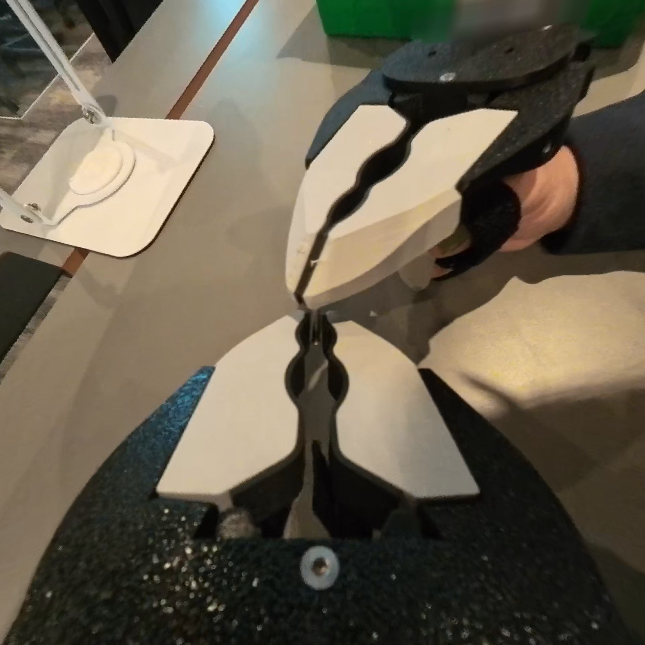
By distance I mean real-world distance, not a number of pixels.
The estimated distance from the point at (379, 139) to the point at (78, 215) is three hundred thirty-seven millimetres.
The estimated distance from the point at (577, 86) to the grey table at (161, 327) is two hundred sixty-seven millimetres.
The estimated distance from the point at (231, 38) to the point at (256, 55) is sixty-two millimetres.
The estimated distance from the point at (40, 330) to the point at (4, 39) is two thousand nine hundred eighty-five millimetres.
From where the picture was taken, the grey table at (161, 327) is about two hundred fifty-seven millimetres away.
